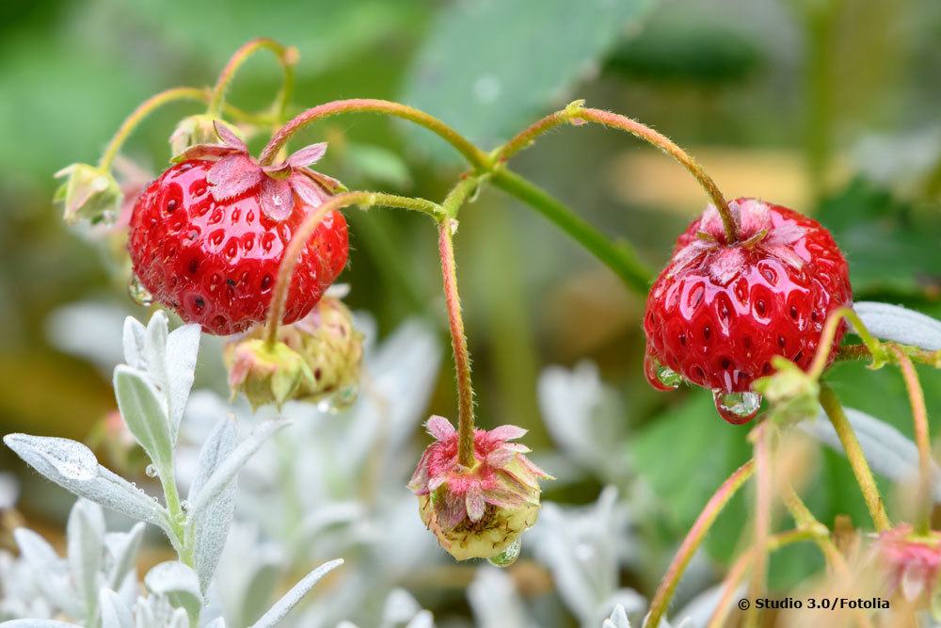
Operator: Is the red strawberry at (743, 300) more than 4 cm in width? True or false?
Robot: false
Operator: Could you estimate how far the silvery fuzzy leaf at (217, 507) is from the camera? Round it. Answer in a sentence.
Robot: In this image, the depth of the silvery fuzzy leaf at (217, 507) is roughly 15 cm.
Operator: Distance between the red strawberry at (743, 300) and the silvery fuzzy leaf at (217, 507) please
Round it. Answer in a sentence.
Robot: The 3D distance between the red strawberry at (743, 300) and the silvery fuzzy leaf at (217, 507) comes to 5 cm.
